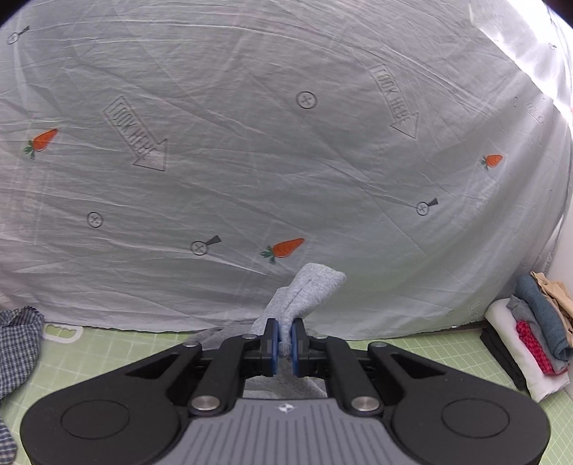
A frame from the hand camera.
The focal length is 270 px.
How far does the carrot-print sheet at pixel [249, 143] sit from the point at [415, 136]?
Options: 6.5 in | 11.1 in
11.1 in
how far is the point at [193, 174] from the point at [269, 84] in real life
Options: 64.0 in | 30.4 in | 6.8 in | 14.4 in
6.8 in
Can you see whether the point at [88, 271] or the point at [491, 314] is farther from the camera?
Options: the point at [491, 314] | the point at [88, 271]
the point at [491, 314]
What distance is there between the point at [491, 314] and the point at [358, 116]?
Options: 26.3 in | 55.3 in
26.3 in
distance from camera to the point at [269, 84]?
Options: 13.8 in | 23.1 in
13.8 in
What's the straight distance from the point at [88, 271] over to the point at [431, 97]?
Options: 26.9 in | 14.2 in
26.9 in
Say whether the carrot-print sheet at pixel [249, 143] is located less than 20 in from the camera that shot this.
Options: Yes | No
Yes
the point at [415, 136] further than 6.6 in from cam
Options: Yes | No
Yes
